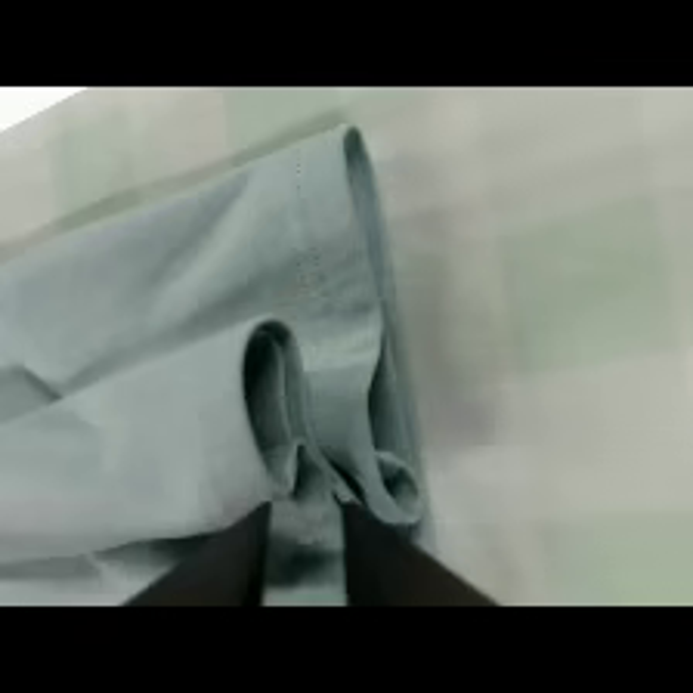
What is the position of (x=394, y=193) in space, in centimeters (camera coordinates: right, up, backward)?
(2.7, 5.5, -20.2)

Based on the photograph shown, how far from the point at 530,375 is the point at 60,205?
0.18m

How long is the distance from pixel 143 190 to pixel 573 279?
146 mm

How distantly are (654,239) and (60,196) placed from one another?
0.20 meters

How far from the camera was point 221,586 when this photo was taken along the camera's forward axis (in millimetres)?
139

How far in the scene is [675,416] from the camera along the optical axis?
16.8 centimetres

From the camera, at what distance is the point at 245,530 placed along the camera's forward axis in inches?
6.72

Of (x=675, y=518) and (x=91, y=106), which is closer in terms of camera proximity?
(x=675, y=518)

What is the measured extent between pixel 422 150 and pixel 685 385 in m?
0.09

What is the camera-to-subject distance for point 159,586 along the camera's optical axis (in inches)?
5.47

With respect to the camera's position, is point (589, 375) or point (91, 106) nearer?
point (589, 375)

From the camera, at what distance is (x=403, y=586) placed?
0.460 feet

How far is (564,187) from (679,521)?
8.6 centimetres

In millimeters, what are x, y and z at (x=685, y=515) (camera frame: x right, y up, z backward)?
(90, -30, -167)

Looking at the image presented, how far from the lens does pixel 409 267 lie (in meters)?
0.20

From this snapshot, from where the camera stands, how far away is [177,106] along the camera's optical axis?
23.8 centimetres

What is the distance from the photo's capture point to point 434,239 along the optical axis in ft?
0.65

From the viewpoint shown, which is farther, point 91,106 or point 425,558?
point 91,106

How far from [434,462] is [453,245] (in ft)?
0.20

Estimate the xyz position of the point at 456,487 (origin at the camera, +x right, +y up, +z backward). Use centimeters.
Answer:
(4.2, -2.8, -19.3)

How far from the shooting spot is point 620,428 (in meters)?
0.17
